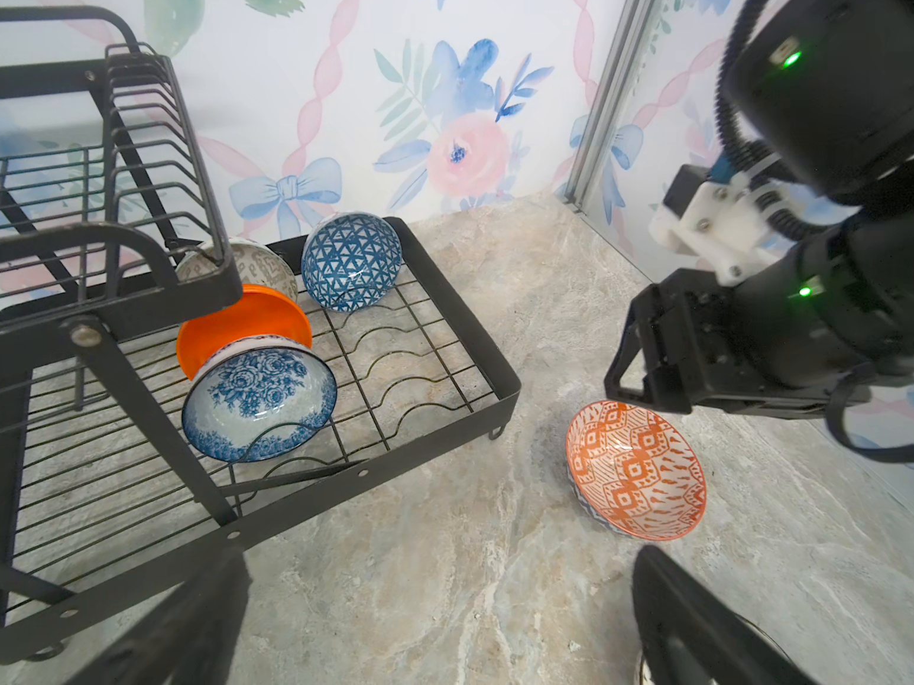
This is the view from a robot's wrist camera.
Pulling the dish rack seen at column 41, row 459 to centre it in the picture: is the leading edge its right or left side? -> Right.
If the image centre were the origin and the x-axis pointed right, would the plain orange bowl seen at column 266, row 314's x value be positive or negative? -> Negative.
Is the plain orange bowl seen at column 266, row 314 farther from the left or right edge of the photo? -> Right.
